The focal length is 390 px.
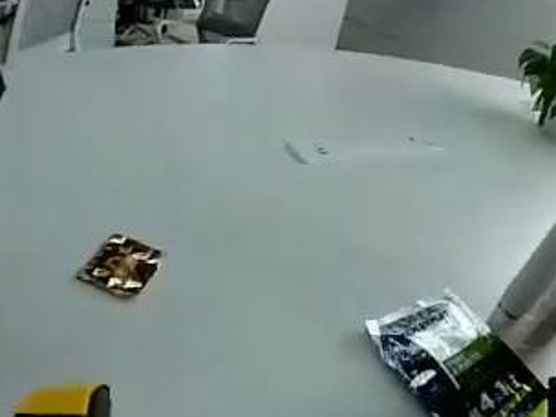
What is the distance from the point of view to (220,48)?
91.6 cm

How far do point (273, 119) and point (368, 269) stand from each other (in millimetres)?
327

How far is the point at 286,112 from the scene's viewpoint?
0.635 m

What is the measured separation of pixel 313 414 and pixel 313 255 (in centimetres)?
16.2

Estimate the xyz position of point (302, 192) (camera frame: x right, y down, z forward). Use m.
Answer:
(0.029, -0.018, 0.449)

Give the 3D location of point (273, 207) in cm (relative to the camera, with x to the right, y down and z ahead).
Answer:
(-0.5, -0.1, 41.7)

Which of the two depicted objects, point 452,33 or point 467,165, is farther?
point 452,33

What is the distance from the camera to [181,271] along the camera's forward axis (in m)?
0.326

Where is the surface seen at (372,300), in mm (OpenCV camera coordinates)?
(82, 82, 328)

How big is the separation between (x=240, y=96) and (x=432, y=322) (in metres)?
0.509

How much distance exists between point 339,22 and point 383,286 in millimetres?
2886

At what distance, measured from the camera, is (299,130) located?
0.585m

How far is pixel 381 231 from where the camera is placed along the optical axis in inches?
16.25

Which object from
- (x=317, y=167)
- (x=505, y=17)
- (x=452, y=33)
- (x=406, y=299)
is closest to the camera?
(x=406, y=299)

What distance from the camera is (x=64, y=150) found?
446 mm

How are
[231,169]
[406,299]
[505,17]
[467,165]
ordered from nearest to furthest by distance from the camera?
[406,299], [231,169], [467,165], [505,17]

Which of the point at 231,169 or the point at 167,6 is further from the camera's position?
the point at 167,6

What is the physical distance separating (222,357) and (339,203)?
0.240 meters

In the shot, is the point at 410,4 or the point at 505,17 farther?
the point at 410,4

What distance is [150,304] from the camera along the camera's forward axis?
0.957 feet

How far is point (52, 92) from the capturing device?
584mm

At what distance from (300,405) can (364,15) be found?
368.5cm

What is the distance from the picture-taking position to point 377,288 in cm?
34.1
